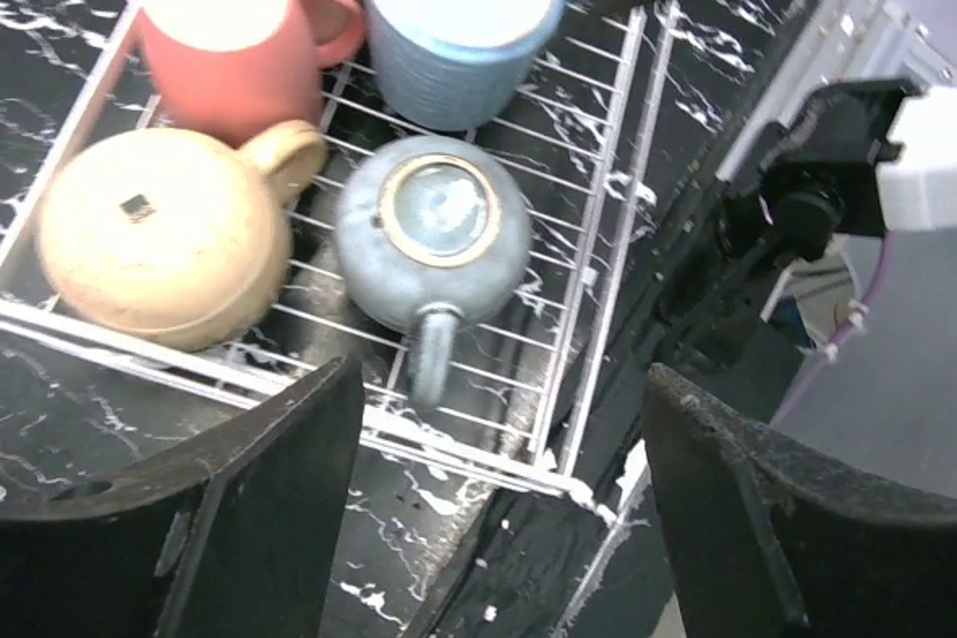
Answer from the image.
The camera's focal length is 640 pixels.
Query: If a crop mistakenly cut the tan mug located at (164, 235) out of the photo, which half was removed, right or left?
Result: left
Query: From the camera's view, does putting your hand on the right side of the tan mug located at (164, 235) and pushing move the tan mug located at (164, 235) toward the blue mug located at (462, 15)?
Result: no
